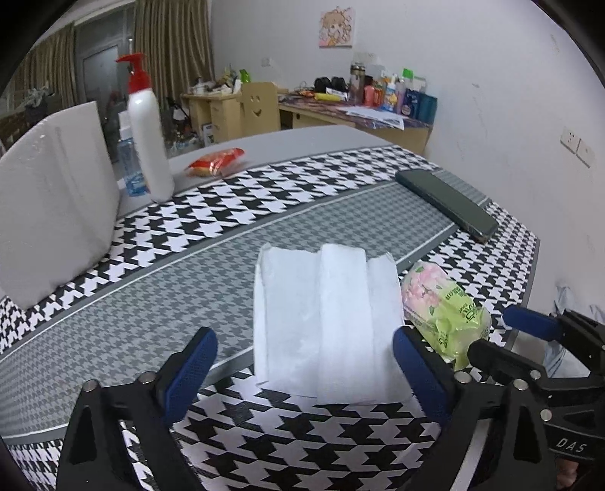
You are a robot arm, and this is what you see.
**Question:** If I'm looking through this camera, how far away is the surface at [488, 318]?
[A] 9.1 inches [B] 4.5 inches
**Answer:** [B]

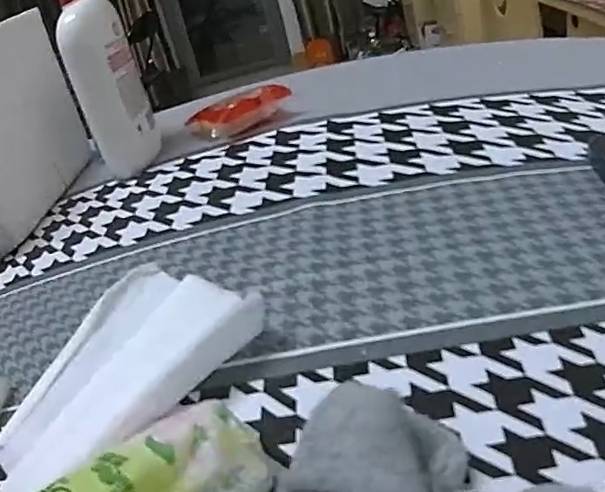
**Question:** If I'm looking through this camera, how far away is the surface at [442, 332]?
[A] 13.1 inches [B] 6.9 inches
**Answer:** [B]

